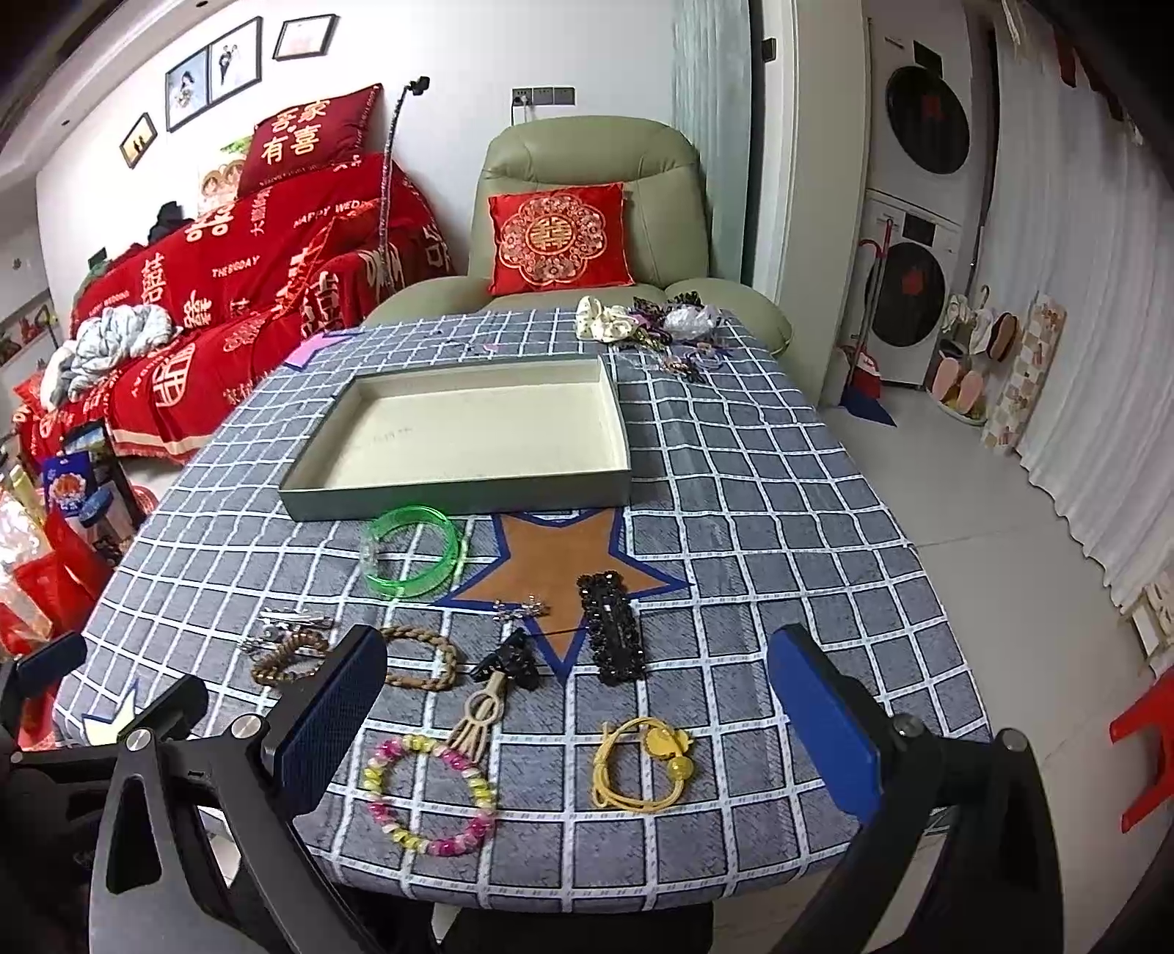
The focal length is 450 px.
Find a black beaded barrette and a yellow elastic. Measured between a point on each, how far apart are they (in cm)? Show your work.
Black beaded barrette: at (612, 624), depth ≈ 26.2 cm
Yellow elastic: at (639, 764), depth ≈ 20.4 cm
Difference in the image plane ≈ 6.3 cm
Depth difference = 26.2 − 20.4 = 5.8 cm
Distance = √(difference in the image plane² + depth difference²) = √(6.3² + 5.8²) = 8.6 cm
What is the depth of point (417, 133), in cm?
134.7
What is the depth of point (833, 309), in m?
1.225
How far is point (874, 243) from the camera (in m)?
1.134
